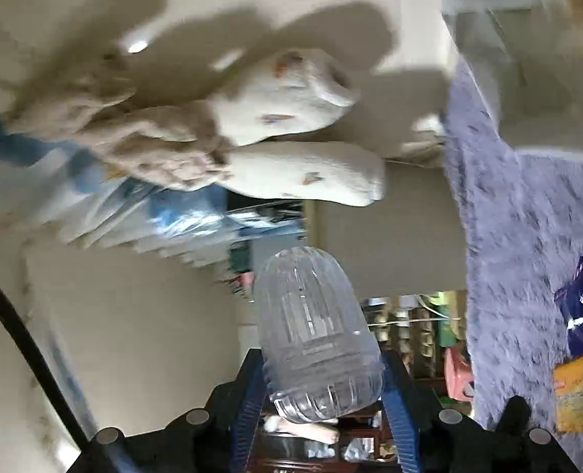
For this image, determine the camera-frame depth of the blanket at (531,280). about 271 millimeters
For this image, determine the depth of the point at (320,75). about 392 millimeters
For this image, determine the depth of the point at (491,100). about 170 millimeters
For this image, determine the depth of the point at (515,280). about 316 millimeters
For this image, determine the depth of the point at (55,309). about 1229 millimeters
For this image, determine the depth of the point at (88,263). about 1478 millimeters
